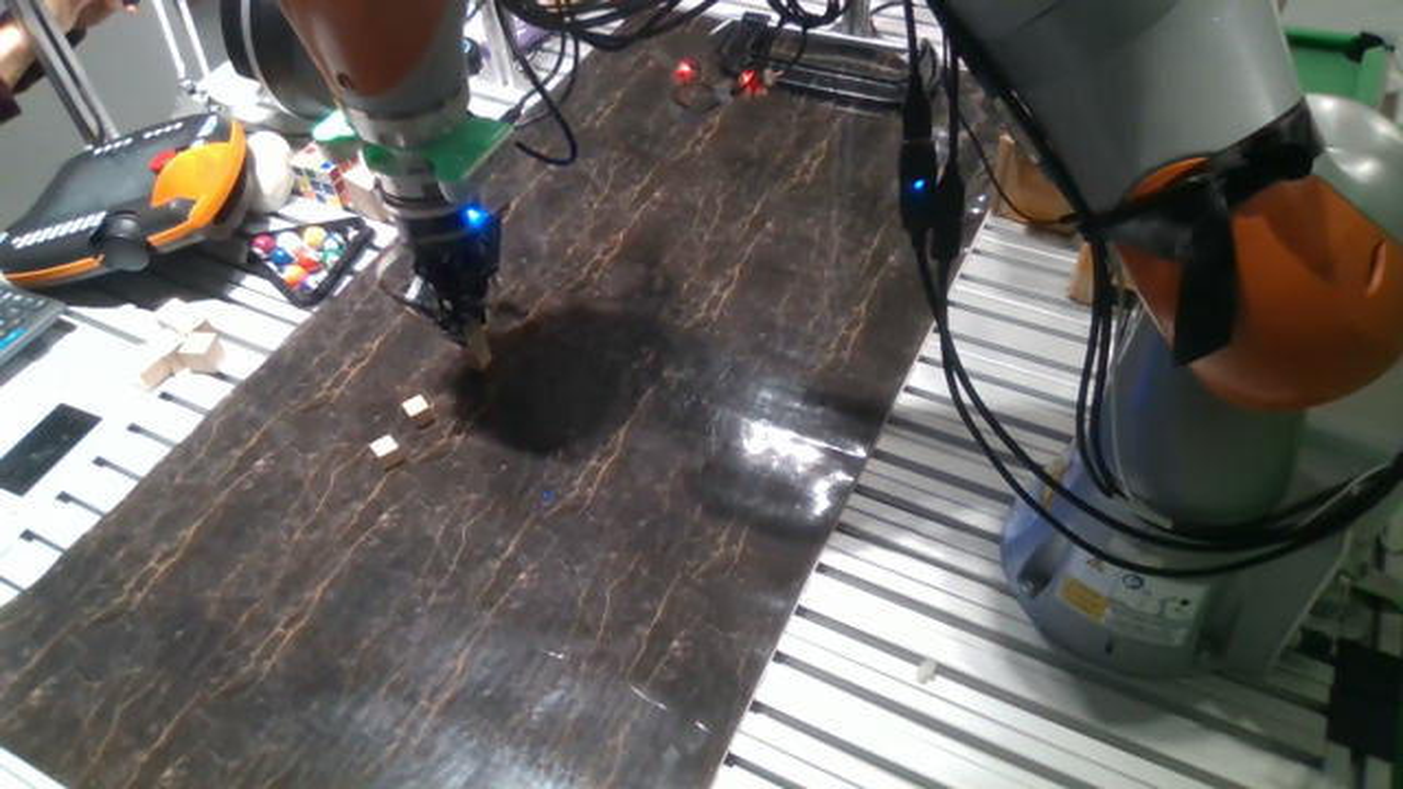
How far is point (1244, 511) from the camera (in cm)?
64.2
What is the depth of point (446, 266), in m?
0.90
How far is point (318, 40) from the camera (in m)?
0.69
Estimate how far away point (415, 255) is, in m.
0.88
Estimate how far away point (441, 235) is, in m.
0.85
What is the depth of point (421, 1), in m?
0.68
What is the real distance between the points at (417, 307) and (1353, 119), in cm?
69.2
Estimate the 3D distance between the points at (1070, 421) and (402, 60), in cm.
54.0
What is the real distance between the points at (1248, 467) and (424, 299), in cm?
65.2
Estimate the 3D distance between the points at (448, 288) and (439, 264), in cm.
3.3
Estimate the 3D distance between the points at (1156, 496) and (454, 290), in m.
0.60
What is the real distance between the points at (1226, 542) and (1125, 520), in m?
0.06
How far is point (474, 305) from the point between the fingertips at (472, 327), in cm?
2.2
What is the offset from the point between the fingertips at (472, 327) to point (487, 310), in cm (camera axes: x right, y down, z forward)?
1.6, -1.7, -0.5
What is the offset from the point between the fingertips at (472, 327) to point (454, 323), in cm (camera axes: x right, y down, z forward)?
-0.7, -0.1, -4.2
